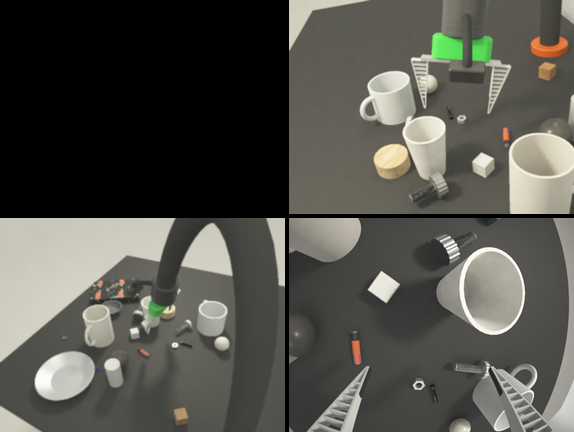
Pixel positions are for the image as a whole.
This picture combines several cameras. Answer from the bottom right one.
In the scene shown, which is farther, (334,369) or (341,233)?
(334,369)

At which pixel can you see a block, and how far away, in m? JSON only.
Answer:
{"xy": [384, 287], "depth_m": 0.136}

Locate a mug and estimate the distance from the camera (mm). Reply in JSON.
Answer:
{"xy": [492, 401], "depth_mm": 178}

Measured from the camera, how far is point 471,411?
0.243 m

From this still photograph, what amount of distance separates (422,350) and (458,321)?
2.57 inches

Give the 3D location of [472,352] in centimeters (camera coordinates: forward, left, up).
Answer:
(20.9, -6.5, -4.3)

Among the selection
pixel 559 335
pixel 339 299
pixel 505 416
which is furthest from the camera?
pixel 559 335

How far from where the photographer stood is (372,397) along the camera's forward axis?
0.605 ft

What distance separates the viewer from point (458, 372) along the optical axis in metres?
0.210

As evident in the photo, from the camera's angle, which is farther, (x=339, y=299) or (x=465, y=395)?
(x=465, y=395)

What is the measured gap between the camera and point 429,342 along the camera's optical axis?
0.188m

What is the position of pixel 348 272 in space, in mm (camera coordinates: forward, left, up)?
(144, 104, 67)

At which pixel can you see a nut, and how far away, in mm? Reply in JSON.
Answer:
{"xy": [418, 386], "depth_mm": 194}

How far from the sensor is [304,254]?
11.8cm

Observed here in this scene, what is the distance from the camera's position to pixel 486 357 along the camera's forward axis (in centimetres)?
21.8

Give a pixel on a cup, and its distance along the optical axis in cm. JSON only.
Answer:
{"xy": [484, 291], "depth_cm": 15.1}

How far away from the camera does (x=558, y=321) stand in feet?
0.890

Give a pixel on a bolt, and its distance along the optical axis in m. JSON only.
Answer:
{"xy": [474, 368], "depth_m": 0.194}

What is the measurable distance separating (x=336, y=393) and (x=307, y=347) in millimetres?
105

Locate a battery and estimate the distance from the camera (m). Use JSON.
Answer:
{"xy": [356, 347], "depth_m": 0.155}

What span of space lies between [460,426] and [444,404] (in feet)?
0.185

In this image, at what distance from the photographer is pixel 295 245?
0.060 m

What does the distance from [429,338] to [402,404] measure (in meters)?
0.122
